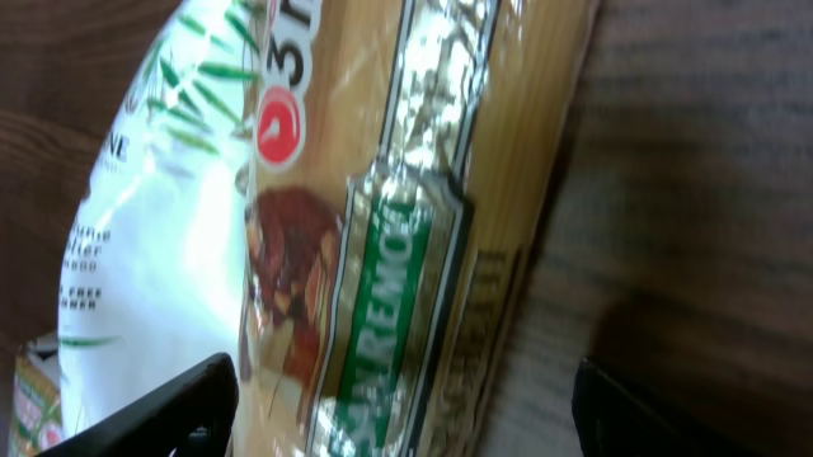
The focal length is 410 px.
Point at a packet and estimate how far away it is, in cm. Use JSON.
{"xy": [413, 93], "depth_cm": 8.2}
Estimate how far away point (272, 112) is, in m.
0.097
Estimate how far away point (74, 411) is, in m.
0.126
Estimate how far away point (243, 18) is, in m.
0.103
